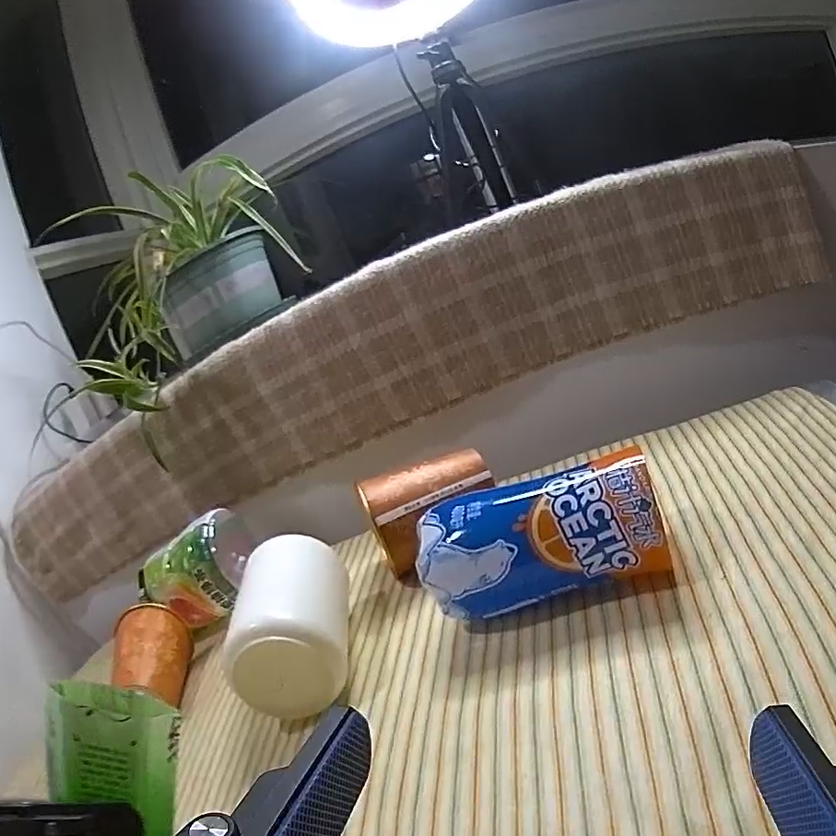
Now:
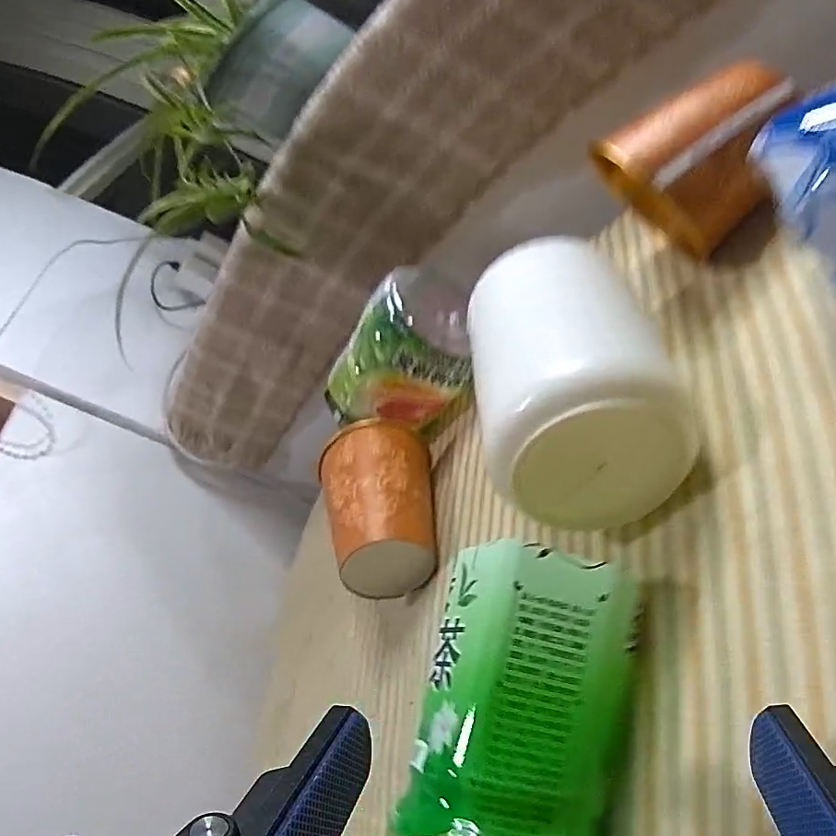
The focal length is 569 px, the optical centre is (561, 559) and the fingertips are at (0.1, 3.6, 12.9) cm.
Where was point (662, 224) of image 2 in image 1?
[386, 545]
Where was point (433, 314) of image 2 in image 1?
[229, 552]
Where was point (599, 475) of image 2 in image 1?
[283, 688]
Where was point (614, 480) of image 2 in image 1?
[290, 692]
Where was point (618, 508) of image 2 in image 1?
[290, 708]
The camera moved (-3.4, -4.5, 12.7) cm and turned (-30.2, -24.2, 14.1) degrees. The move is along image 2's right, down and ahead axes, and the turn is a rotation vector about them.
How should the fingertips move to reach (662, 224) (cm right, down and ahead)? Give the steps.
In image 1: (386, 545)
Lens distortion: too large to triangulate
Estimated depth ≈ 23.0 cm
Right of the camera ≈ 4.7 cm
Down from the camera ≈ -15.7 cm
Offset = (right, down, depth) - fingertips = (4.7, -15.7, 23.0) - (0.1, 3.6, 12.9) = (4.6, -19.3, 10.1) cm
Is that point where the fingertips would close? no
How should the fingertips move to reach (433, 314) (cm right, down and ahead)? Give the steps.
In image 1: (229, 552)
Lens distortion: too large to triangulate
Estimated depth ≈ 29.9 cm
Right of the camera ≈ -7.3 cm
Down from the camera ≈ -14.0 cm
Offset = (right, down, depth) - fingertips = (-7.3, -14.0, 29.9) - (0.1, 3.6, 12.9) = (-7.4, -17.6, 17.0) cm
Is that point where the fingertips would close? no
